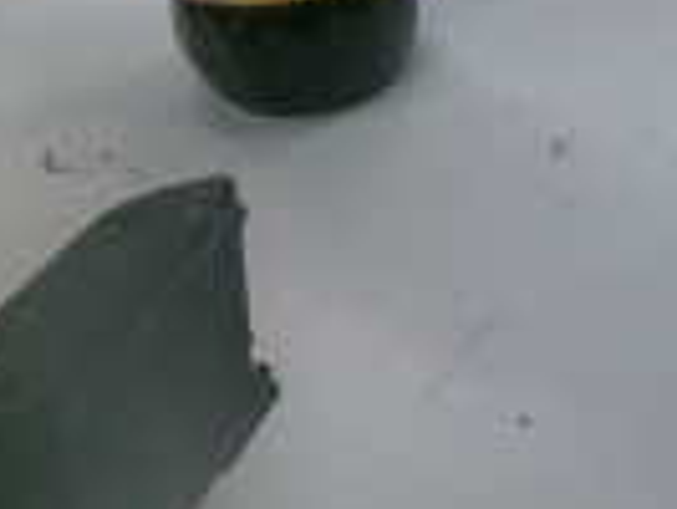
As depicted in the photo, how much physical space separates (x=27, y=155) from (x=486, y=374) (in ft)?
0.496

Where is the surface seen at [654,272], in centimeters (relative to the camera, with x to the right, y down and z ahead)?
(6.7, 0.4, 22.8)

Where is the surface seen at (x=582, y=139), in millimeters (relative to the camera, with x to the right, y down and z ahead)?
(61, -28, 269)

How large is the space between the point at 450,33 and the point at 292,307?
11.8 centimetres

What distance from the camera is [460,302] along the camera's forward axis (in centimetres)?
23.2

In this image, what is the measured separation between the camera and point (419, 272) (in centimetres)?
24.3

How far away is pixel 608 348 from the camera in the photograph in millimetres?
214

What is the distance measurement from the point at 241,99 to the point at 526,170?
8.1 centimetres

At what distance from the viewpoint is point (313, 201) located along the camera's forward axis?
0.270 metres

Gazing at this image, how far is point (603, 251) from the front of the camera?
0.773 feet

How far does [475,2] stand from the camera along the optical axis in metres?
0.333

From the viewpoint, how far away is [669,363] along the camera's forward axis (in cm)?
20.7

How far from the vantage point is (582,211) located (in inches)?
9.72

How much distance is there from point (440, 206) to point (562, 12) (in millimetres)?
95

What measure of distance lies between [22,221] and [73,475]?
0.223m

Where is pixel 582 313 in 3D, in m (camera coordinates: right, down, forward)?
(0.050, 0.012, 0.222)

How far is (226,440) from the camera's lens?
0.309 feet
